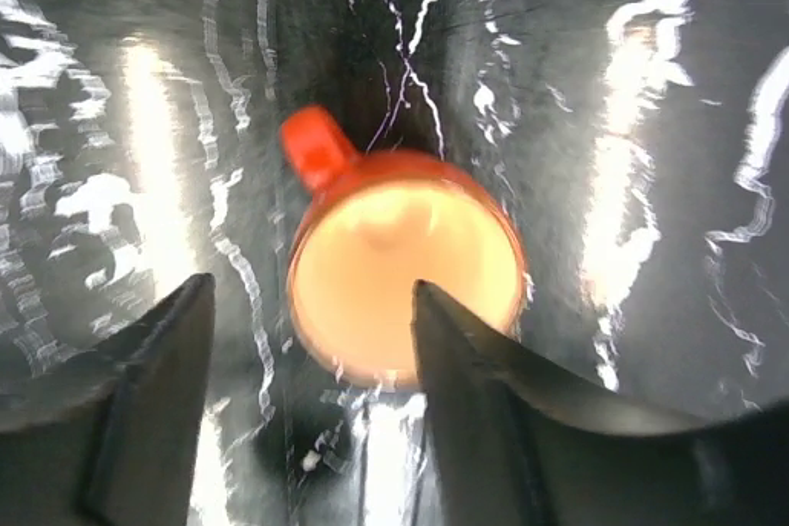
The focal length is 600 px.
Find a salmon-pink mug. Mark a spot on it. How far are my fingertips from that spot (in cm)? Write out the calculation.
Where the fingertips would meet: pixel (311, 296), depth ≈ 14.9 cm
Salmon-pink mug: pixel (365, 233), depth ≈ 16.0 cm
Forward = object depth - fingertip depth = 16.0 - 14.9 = 1.1 cm
Right of the fingertips ≈ 1.4 cm
Down from the fingertips ≈ -1.5 cm
Total distance = sqrt(forward^2 + right^2 + down^2) = sqrt(1.1^2 + 1.4^2 + (-1.5)^2) = 2.3 cm
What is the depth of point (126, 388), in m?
0.085
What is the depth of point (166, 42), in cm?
19.1
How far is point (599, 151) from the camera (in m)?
0.202
